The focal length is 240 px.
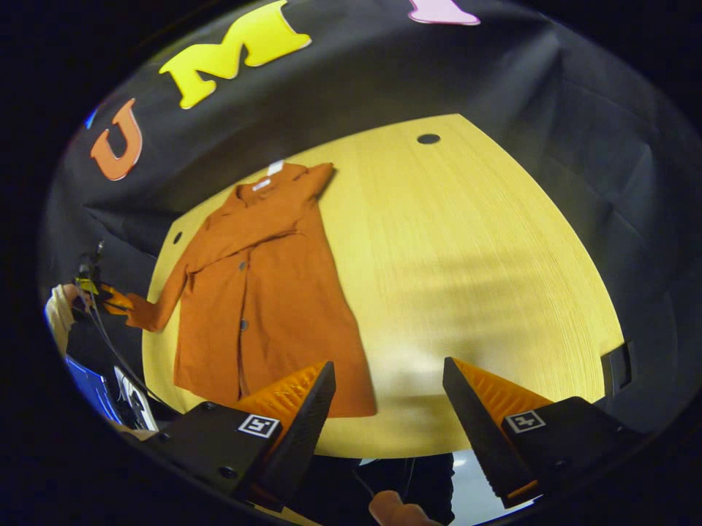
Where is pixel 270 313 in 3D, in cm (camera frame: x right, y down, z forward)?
(-12.6, 8.7, 34.2)

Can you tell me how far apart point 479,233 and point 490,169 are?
0.571 feet

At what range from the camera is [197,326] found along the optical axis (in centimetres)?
39.7

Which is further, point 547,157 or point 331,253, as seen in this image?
point 547,157

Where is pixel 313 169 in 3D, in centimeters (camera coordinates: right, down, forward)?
(-9.1, -23.7, 49.0)

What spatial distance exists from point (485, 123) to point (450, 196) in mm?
428

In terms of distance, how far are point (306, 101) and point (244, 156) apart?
25.8 centimetres

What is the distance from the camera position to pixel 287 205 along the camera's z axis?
44.3 centimetres

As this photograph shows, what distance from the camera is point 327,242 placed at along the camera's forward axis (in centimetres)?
38.5

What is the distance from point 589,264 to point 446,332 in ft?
0.77

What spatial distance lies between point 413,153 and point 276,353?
493 millimetres

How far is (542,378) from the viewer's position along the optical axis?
163 millimetres

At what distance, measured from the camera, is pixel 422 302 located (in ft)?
0.90

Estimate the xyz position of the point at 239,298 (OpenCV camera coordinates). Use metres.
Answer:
(-0.200, 0.068, 0.379)

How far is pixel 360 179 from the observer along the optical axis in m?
0.45

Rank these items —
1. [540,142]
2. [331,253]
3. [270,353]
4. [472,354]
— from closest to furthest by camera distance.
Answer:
[472,354], [270,353], [331,253], [540,142]

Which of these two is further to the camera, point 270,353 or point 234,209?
point 234,209

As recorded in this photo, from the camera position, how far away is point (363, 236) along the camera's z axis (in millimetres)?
364

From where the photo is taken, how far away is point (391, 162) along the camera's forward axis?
445mm

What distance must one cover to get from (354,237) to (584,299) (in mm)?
353

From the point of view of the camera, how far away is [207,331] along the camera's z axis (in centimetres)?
38.0

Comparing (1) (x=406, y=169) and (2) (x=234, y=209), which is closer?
(1) (x=406, y=169)

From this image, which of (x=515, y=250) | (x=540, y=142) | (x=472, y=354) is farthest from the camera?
(x=540, y=142)
